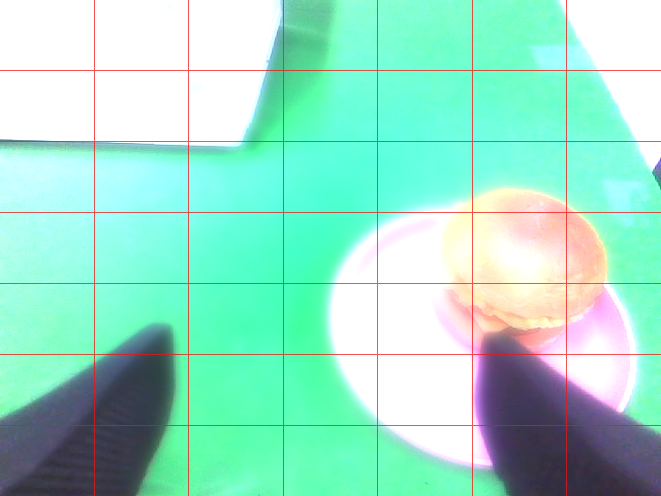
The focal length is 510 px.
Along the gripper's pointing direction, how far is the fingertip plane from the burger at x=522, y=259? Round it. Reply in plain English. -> The approach depth from the fingertips to the burger at x=522, y=259 is about 0.19 m.
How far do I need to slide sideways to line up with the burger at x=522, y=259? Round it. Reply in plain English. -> Laterally, the burger at x=522, y=259 lies away from the gripper tips by 0.12 m to the right.
